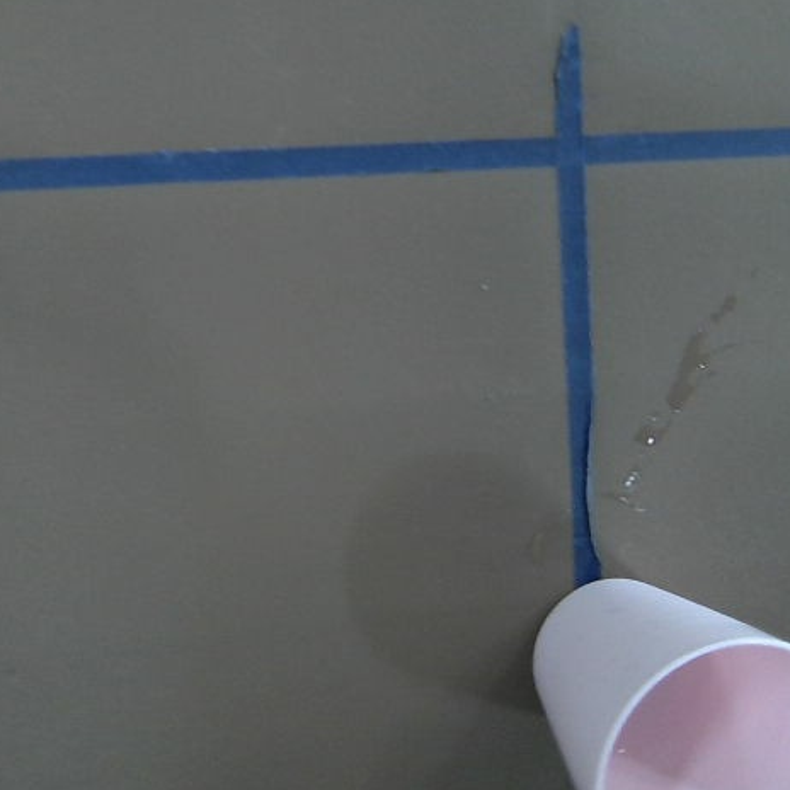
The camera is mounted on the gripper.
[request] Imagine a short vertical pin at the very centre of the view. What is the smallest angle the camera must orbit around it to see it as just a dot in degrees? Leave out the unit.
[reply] 9
